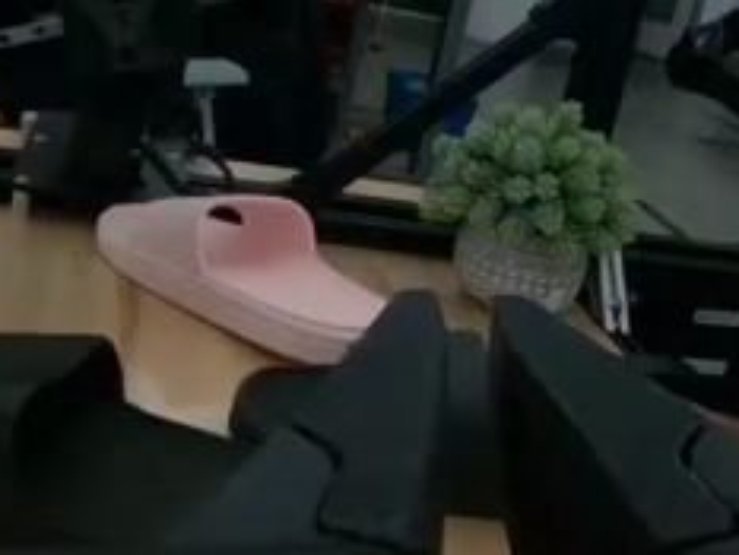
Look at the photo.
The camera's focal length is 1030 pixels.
Estimate the camera's range to the spot at pixel (677, 280). A rough figure will do.
33 in.
For this image, determine the depth of the spot at pixel (74, 283). A rough figure will do.
25 in.
Say which is nearer to the lens: the spot at pixel (7, 166) or the spot at pixel (658, 429).
The spot at pixel (658, 429).
how far is the spot at pixel (74, 283) from the spot at pixel (404, 515) in real life
A rough figure will do.
24 in.
which one closer to camera, the spot at pixel (109, 166) or the spot at pixel (344, 458)?
The spot at pixel (344, 458).
If you measured straight from the spot at pixel (658, 429) to the spot at pixel (7, 166) with a ruler, what would you get? A rough figure will do.
30 in.
